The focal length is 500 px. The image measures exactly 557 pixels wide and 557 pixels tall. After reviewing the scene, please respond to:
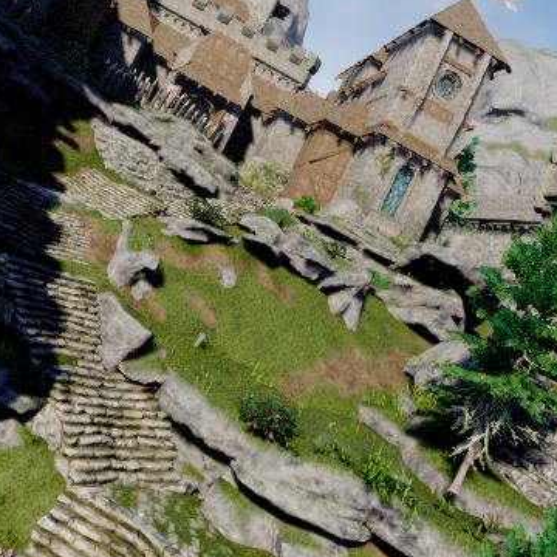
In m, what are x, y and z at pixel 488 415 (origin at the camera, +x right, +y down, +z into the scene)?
(7.03, 4.50, 18.99)

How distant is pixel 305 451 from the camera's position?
15.6 m

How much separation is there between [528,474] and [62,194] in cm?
2174

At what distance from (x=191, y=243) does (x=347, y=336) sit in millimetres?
9075

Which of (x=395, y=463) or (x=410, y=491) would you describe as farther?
(x=395, y=463)

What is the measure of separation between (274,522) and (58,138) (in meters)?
21.2

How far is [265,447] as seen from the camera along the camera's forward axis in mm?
15561

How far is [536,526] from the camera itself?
679 inches

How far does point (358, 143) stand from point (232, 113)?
32.5 feet

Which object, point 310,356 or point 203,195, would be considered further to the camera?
point 203,195

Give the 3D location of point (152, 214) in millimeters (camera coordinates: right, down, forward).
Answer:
(-6297, -3244, 23691)

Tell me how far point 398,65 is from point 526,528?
3120 cm

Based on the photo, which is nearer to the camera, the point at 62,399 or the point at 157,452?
the point at 62,399

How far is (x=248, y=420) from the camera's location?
1590cm

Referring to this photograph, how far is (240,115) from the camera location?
4063cm

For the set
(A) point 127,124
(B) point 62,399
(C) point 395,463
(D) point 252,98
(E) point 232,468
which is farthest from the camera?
(D) point 252,98

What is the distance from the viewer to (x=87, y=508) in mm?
12864

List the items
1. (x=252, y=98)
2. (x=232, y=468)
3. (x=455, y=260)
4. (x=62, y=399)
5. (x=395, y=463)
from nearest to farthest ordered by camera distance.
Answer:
(x=62, y=399) → (x=232, y=468) → (x=395, y=463) → (x=455, y=260) → (x=252, y=98)

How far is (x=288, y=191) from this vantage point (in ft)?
124

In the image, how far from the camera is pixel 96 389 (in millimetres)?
15975

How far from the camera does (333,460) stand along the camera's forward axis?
1543 centimetres

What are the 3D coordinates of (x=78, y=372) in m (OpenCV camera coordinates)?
(-6.43, 2.91, 15.59)

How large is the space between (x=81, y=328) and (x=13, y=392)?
3585 millimetres
